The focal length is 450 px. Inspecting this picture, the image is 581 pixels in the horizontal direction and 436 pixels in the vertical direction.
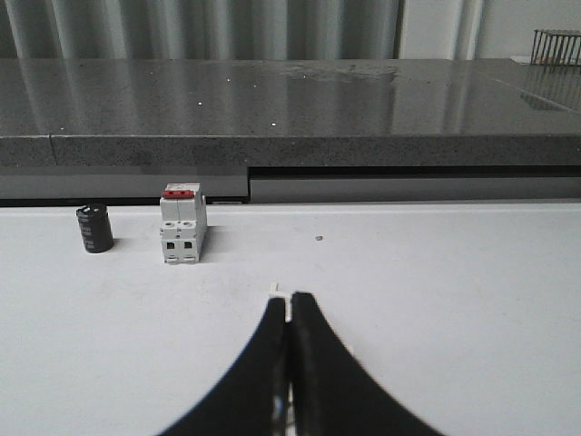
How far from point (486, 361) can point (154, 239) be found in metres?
0.352

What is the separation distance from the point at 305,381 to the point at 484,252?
1.527ft

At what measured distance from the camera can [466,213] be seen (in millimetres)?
573

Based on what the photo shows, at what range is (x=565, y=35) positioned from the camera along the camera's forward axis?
1052 millimetres

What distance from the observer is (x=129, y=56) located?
3.498 feet

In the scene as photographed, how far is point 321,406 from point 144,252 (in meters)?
0.444

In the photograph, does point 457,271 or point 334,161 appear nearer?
point 457,271

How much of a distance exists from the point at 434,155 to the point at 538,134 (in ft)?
0.417

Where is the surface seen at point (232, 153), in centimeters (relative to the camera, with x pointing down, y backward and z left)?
(-6.6, -53.9, 6.6)

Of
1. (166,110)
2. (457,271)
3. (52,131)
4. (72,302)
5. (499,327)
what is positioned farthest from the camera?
(166,110)

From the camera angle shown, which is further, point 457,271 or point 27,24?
point 27,24

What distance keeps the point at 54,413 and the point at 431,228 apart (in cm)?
41.9

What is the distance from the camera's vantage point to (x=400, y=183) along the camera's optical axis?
59.5 centimetres

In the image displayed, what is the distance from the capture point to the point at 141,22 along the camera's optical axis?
105.1 centimetres

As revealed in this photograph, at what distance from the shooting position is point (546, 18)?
1.121m

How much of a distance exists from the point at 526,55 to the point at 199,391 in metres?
1.182

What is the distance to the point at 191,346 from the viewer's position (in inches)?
14.14

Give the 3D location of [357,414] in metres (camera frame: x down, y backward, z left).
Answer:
(0.030, -0.064, -0.010)

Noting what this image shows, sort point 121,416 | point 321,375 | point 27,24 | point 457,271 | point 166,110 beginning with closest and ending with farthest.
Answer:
1. point 321,375
2. point 121,416
3. point 457,271
4. point 166,110
5. point 27,24

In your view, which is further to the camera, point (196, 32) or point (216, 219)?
point (196, 32)

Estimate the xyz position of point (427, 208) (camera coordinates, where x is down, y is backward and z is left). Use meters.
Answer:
(0.001, -0.586, -0.182)

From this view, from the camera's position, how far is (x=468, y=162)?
0.559m

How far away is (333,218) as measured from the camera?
0.558m
